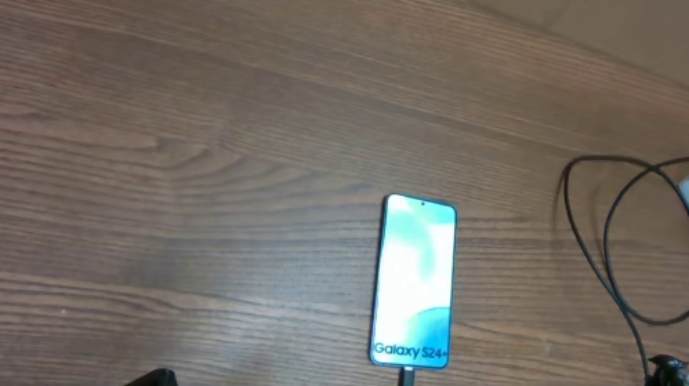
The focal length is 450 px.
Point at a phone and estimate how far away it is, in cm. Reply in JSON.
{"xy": [417, 243], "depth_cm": 42.7}
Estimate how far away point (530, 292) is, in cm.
47.4
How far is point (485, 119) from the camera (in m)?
0.505
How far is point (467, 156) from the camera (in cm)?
48.3
